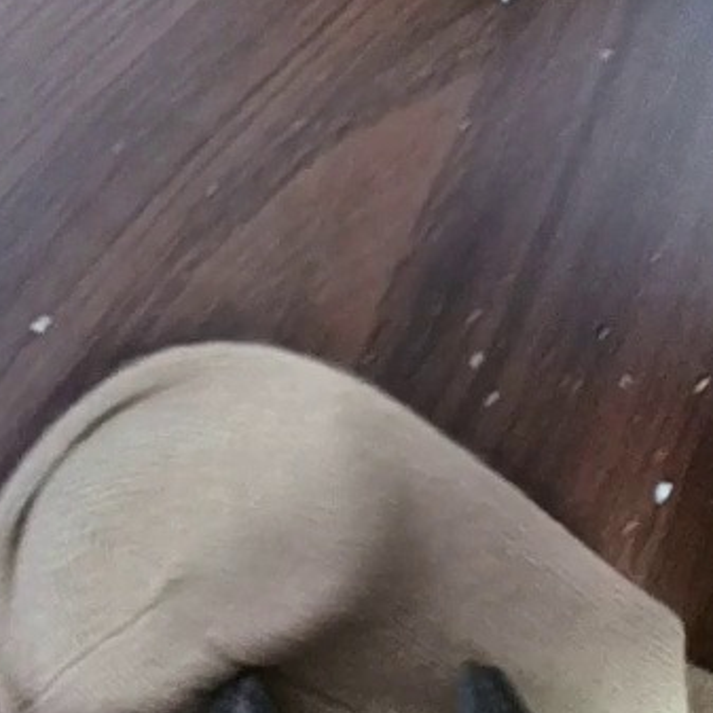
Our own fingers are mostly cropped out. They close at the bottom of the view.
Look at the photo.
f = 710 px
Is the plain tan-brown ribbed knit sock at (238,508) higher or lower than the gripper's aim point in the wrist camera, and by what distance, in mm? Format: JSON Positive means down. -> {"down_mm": -24}
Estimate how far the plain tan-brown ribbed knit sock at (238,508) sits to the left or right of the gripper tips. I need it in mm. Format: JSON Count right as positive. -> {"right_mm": -18}
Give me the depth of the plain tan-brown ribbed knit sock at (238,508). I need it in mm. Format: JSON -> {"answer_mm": 96}
